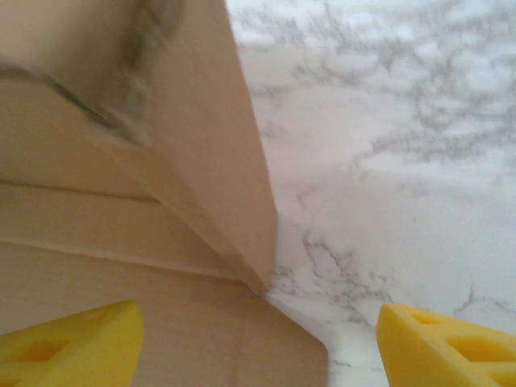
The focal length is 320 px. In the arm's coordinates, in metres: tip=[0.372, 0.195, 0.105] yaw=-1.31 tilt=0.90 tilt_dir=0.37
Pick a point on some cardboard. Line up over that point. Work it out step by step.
Cardboard: at (214, 334)
Going straight down, the gripper lands at: (284, 335)
Error right in the image ≈ -0.039 m
Error up in the image ≈ 0.000 m
Image right, in the arm's axes = (cos(yaw), sin(yaw)) = (cos(-1.31), sin(-1.31)) = (0.258, -0.966)
Image up, in the arm's axes = (-sin(yaw), cos(yaw)) = (0.966, 0.258)
Move = error right * image right + error up * image up = -0.039 * (0.258, -0.966) + 0.000 * (0.966, 0.258) = (-0.010, 0.038) m
Goal = tip + move = (0.372, 0.195) + (-0.010, 0.038) = (0.362, 0.233) m
Length of the move = sqrt((-0.010)^2 + 0.038^2) = 0.039 m
Lined up before the move (within 0.02 m)? 0.039 >= 0.02, so no
